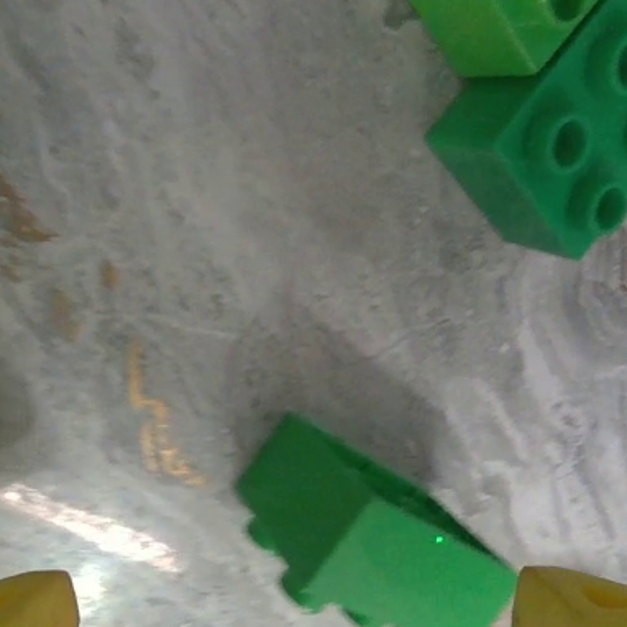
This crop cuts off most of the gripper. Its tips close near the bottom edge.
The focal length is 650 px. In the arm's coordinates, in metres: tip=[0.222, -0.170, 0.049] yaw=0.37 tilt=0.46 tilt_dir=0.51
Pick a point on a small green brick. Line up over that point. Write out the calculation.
Small green brick: at (381, 540)
Spot straight below the gripper: (205, 477)
Gap right in the picture ≈ 0.019 m
Gap up in the picture ≈ 0.000 m
Picture right, in the arm's axes = (cos(yaw), sin(yaw)) = (cos(0.37), sin(0.37)) = (0.932, 0.362)
Picture up, in the arm's axes = (-sin(yaw), cos(yaw)) = (-0.362, 0.932)
Move = gap right · picture right + gap up · picture up = 0.019 · (0.932, 0.362) + 0.000 · (-0.362, 0.932) = (0.018, 0.007) m
Target = tip + move = (0.222, -0.170) + (0.018, 0.007) = (0.240, -0.163) m
Distance to move = √(0.018² + 0.007²) = 0.019 m
Already lined up (within 0.02 m)? 0.019 < 0.02, so yes
